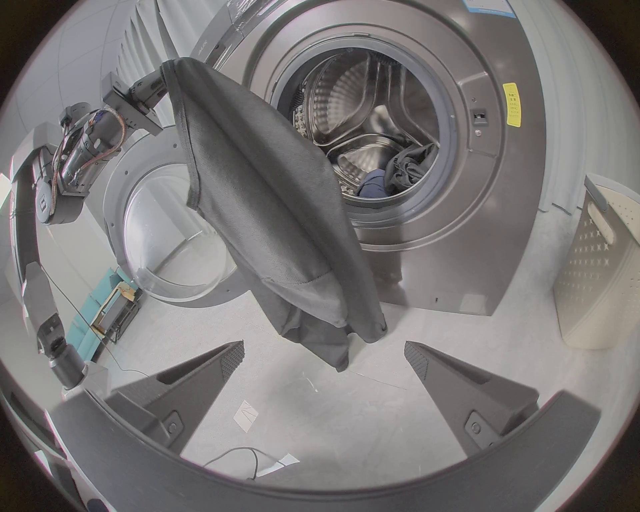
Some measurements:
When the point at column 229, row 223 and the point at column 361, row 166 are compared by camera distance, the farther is the point at column 361, row 166.
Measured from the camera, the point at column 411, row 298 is 431 mm away.
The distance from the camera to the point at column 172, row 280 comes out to 366 mm.
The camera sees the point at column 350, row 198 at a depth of 400 mm.
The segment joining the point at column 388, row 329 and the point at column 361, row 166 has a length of 532 mm.
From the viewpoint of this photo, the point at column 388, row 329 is 459 mm away.
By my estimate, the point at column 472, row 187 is 191 mm from the camera.
